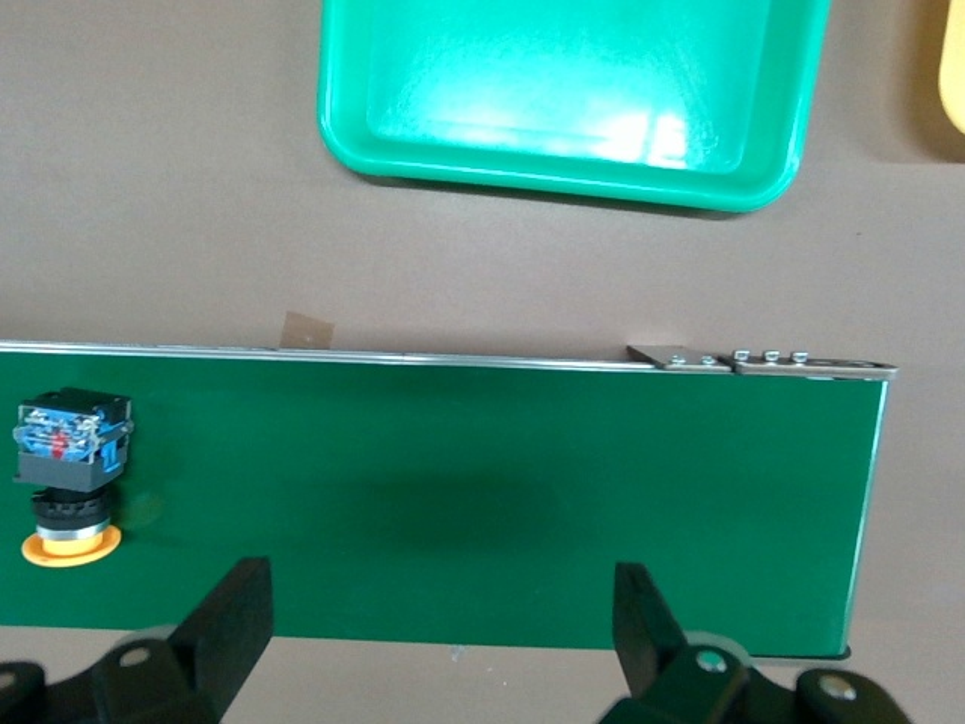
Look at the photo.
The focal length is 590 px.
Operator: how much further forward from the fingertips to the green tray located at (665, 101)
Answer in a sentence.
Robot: The along-axis distance from the fingertips to the green tray located at (665, 101) works out to 6.9 inches.
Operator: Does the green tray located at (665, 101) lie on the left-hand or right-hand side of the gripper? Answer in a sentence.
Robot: To line up with the green tray located at (665, 101), the gripper must shift right.
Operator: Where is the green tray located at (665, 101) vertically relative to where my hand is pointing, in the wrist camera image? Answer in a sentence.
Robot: According to the wrist camera, the green tray located at (665, 101) sits relative to the claw's center line at 7.3 inches up.
